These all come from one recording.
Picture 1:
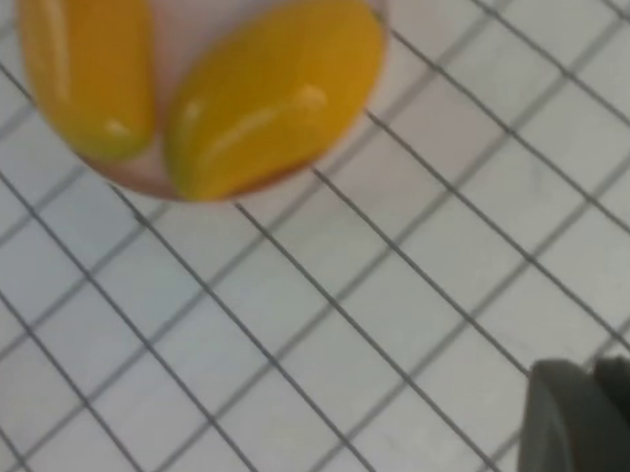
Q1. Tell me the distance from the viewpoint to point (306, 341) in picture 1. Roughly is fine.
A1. The distance from the camera to point (306, 341) in picture 1 is 0.37 m.

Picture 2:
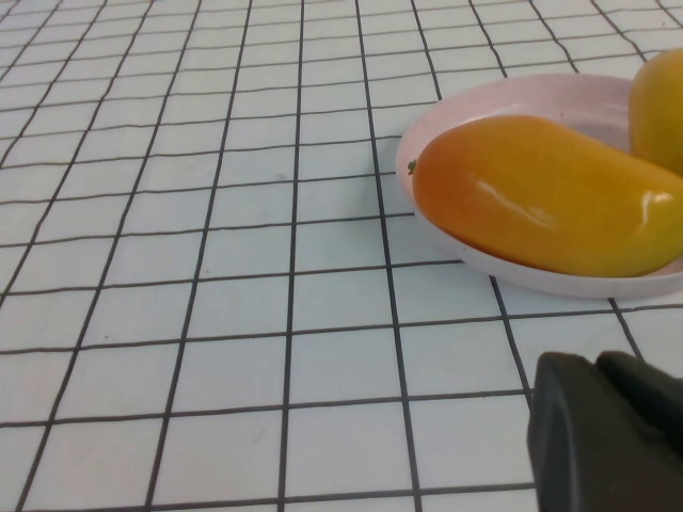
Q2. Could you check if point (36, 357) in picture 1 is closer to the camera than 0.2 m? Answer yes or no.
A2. no

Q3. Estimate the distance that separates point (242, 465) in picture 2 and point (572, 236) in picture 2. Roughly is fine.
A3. Straight-line distance, point (242, 465) in picture 2 to point (572, 236) in picture 2: 0.16 m.

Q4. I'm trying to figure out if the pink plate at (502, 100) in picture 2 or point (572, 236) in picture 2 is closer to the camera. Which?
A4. Depth-wise, of the pink plate at (502, 100) in picture 2 and point (572, 236) in picture 2, the nearer is point (572, 236) in picture 2.

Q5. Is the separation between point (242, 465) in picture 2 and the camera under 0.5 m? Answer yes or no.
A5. yes

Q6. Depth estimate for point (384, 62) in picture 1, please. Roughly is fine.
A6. From where the picture was taken, point (384, 62) in picture 1 is about 0.41 m away.

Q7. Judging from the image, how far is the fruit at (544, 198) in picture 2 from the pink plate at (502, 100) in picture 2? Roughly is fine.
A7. The vector from the fruit at (544, 198) in picture 2 to the pink plate at (502, 100) in picture 2 has a length of 0.13 m.

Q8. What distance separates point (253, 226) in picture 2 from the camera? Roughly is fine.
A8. Point (253, 226) in picture 2 has a depth from the camera of 0.34 m.

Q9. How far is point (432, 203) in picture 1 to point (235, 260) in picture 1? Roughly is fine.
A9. Measured point to point, point (432, 203) in picture 1 and point (235, 260) in picture 1 are 0.10 m apart.

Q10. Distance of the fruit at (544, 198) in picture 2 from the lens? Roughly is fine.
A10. Seen from the camera, the fruit at (544, 198) in picture 2 lies at a depth of 0.27 m.

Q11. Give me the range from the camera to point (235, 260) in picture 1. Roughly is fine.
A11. The distance between the camera and point (235, 260) in picture 1 comes out to 0.38 m.

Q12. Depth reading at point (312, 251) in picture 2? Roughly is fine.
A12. Point (312, 251) in picture 2 sits 0.32 m from the camera.

